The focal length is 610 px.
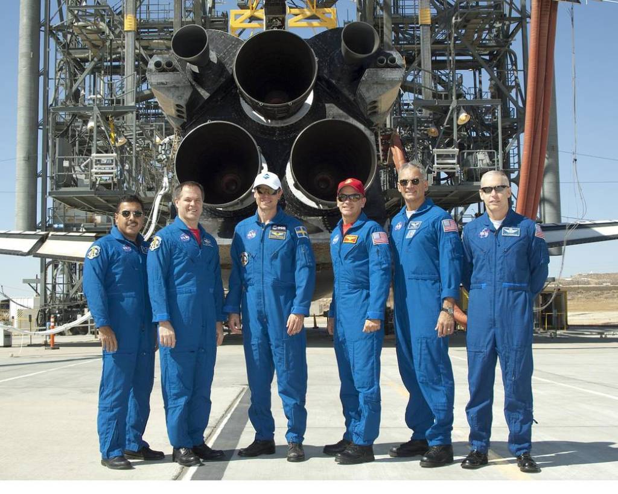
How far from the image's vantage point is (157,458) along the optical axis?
11.9 ft

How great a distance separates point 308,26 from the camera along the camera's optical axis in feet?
63.3

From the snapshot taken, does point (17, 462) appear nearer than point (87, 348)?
Yes

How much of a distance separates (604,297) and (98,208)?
53.6 metres

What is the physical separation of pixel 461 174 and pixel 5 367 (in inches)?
579

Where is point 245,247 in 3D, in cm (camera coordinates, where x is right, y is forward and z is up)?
(-41, 397, 0)

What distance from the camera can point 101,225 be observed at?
25547 millimetres

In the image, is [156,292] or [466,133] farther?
[466,133]

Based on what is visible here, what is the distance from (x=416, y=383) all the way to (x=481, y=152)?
643 inches

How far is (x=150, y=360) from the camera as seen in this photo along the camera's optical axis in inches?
151

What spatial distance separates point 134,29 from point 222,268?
41.9ft

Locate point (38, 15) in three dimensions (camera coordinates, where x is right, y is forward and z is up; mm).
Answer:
(-10295, 23234, 8791)

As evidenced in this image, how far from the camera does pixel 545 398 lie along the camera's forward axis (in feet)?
18.4

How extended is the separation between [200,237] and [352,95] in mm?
5476

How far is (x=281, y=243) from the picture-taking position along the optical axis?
154 inches

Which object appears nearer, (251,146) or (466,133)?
(251,146)

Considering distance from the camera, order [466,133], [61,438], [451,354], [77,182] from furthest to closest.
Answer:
[466,133] → [77,182] → [451,354] → [61,438]

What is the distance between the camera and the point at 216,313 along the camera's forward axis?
3.91 metres

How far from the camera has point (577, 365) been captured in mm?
8531

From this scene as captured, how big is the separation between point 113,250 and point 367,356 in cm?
168

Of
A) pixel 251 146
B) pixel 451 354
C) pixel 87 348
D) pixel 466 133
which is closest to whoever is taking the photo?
pixel 251 146

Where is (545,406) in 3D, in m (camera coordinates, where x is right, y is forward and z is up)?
(2.02, 5.23, -1.36)

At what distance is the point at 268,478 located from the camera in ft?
10.3
